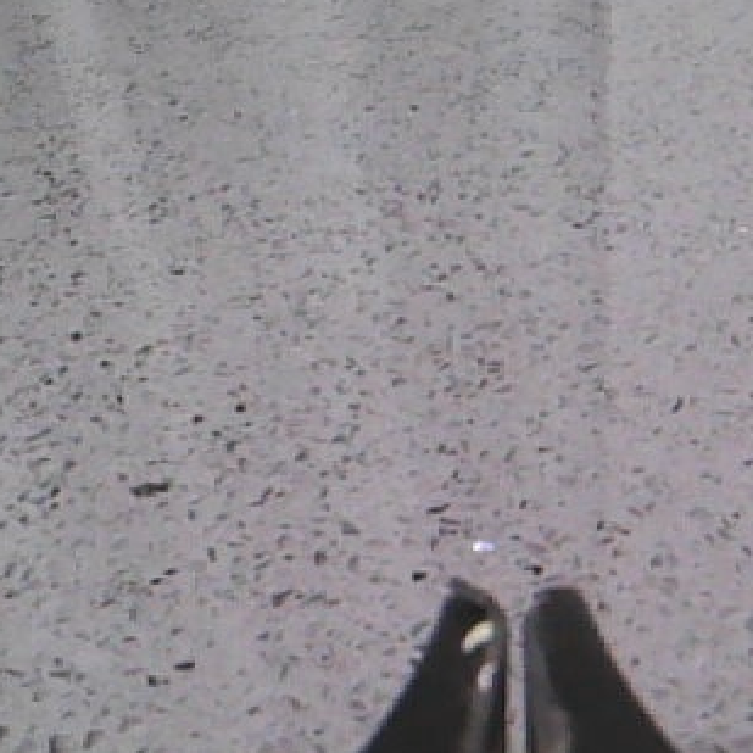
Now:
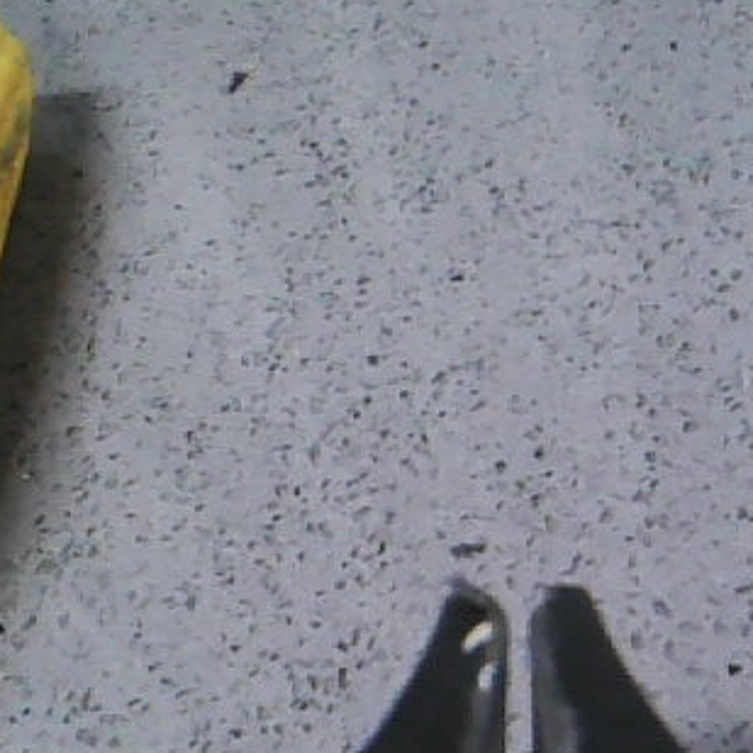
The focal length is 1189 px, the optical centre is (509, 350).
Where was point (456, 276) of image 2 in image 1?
[177, 271]
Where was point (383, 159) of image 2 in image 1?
[118, 184]
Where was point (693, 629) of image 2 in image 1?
[379, 545]
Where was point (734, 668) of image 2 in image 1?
[418, 576]
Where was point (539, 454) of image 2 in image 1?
[241, 409]
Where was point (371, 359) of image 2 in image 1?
[74, 336]
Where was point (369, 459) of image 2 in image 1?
[56, 417]
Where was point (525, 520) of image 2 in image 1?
[216, 461]
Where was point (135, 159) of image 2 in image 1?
out of view
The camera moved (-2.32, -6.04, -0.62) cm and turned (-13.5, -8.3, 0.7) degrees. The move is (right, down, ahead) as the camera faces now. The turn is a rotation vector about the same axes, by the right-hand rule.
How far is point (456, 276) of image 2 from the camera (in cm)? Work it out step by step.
Same point in image 1: (177, 271)
Lens distortion: small
With the camera's turn undone = (177, 271) rotated by (13.5, 8.3, -0.7) degrees = (344, -11)
Shift in y = -11 - 276 = -287 px
Pixels from centre = -11 - 350 = -361 px
Depth = (focal length * move down - pixels from centre * move ahead) / shift = (1189 * (-6.04) - (-361) * (-0.62)) / (-287) = (-7181.56 - 223.82) / (-287) = -7405.38 / (-287) = 25.8 cm
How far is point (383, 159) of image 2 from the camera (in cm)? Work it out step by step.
Same point in image 1: (118, 184)
Lens distortion: small
With the camera's turn undone = (118, 184) rotated by (13.5, 8.3, -0.7) degrees = (280, -101)
Shift in y = -101 - 159 = -260 px
Pixels from centre = -101 - 350 = -451 px
Depth = (focal length * move down - pixels from centre * move ahead) / shift = (1189 * (-6.04) - (-451) * (-0.62)) / (-260) = (-7181.56 - 279.62) / (-260) = -7461.18 / (-260) = 28.7 cm
